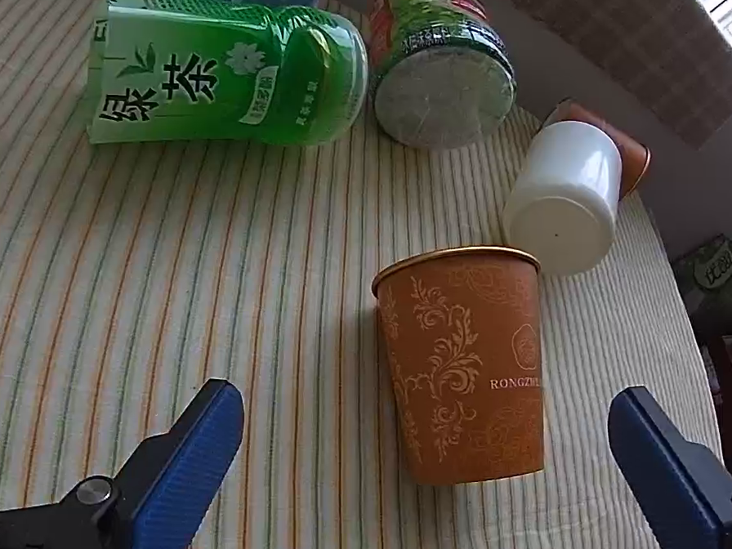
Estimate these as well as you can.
**would the white jar @ (562, 206) travel farther from the camera or closer to it on its way to the orange cup @ (457, 313)? Format: JSON**
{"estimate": "closer"}

**If the white jar @ (562, 206) stays put, does the green-labelled bottle @ (176, 65) need a nudge closer to the camera or farther from the camera to meet it? Format: JSON**
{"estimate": "farther"}

**Considering the gripper fingers open to 4 centimeters, is the orange cup @ (457, 313) too wide to fit between them? Format: JSON**
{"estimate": true}

**In the picture, would the green-labelled bottle @ (176, 65) be moved right or left to get to the orange cup @ (457, 313)? Format: JSON**
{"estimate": "right"}

**Is the green-labelled bottle @ (176, 65) to the right of the white jar @ (562, 206) or to the left of it, in the image? Format: JSON**
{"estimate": "left"}

